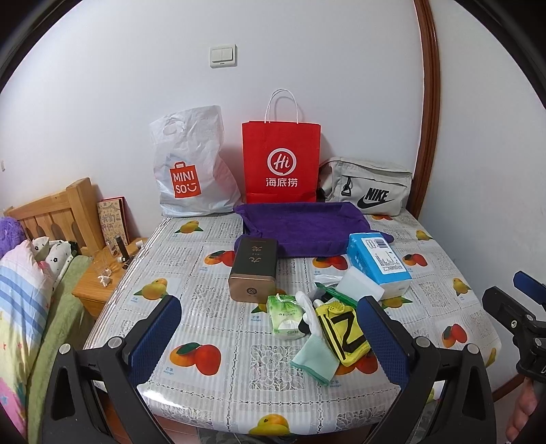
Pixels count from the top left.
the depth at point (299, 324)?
0.305 m
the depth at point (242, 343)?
0.301 m
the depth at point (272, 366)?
0.269 m
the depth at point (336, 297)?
0.329 m
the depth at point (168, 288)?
0.386 m
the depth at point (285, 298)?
0.343 m
